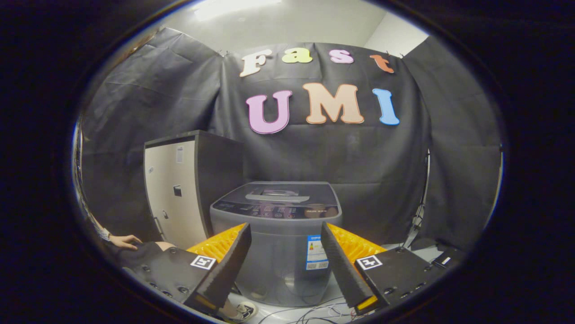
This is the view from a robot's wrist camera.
How far back from the lens is the washing machine @ <275, 243> in millimeters? No need to be exact. Answer in JSON.
=> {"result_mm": 310}
Tell me the distance from the viewpoint to the sticker @ <316, 252>. Use millimeters. No need to be exact. Answer in JSON.
=> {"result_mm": 303}
Along the viewing direction, how far away is the dark control panel @ <275, 210> in millimeters? No need to be exact. Answer in JSON.
=> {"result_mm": 359}
Which is the more faraway one, the tall cabinet @ <179, 197> or the surface at <329, 167>? Answer in JSON.
=> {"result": "surface at <329, 167>"}
nearer the camera? the surface at <339, 164> or the surface at <258, 261>
Answer in JSON.
=> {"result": "surface at <258, 261>"}
